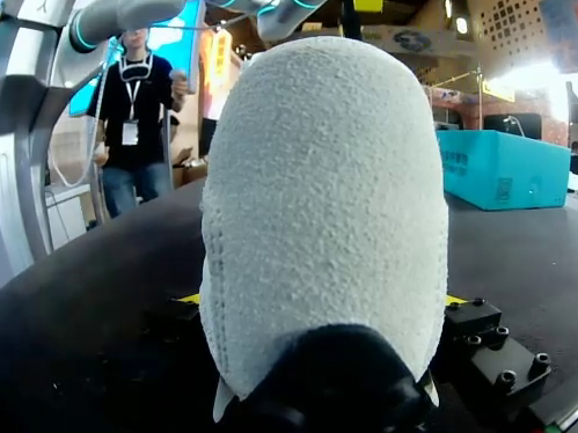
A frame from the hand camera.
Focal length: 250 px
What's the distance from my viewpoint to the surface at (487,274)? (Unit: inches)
The distance from the camera to the surface at (487,274) is 6.2 inches.
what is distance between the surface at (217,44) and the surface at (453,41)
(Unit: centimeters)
The distance from the surface at (217,44) to the surface at (453,41) is 552.6 centimeters.
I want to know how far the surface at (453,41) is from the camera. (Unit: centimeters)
The range from the camera to the surface at (453,41) is 372.8 centimeters.
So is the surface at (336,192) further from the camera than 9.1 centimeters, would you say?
No.
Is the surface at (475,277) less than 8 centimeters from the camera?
No.
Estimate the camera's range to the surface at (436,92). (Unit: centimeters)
The range from the camera to the surface at (436,92) is 463.5 centimeters.
